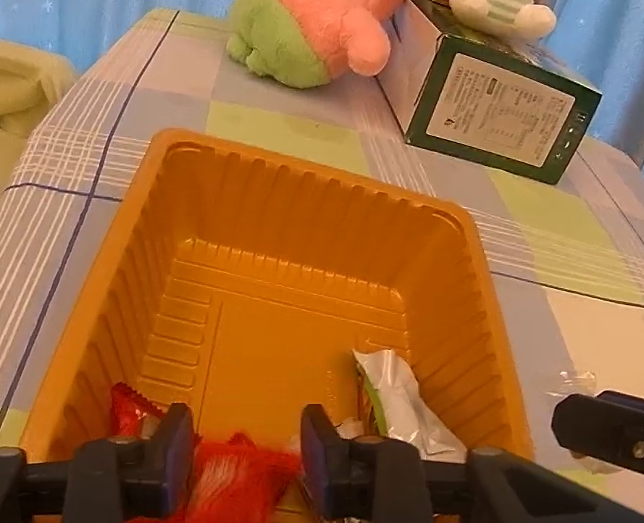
Seen from the camera, the small red candy seen at (134,410) lies at a depth of 217 mm.
The orange plastic tray seen at (300,203) sits 345 mm from the camera.
Of the point at (400,332) and the white-green packet seen at (391,388), the shallower in depth is the white-green packet seen at (391,388).
The point at (293,236) appears at a camera distance of 356 mm.
The point at (495,217) sits 496 mm from the camera.
From where the picture was taken, the point at (151,125) is about 438 mm away.
The depth of the point at (350,58) is 510 mm.
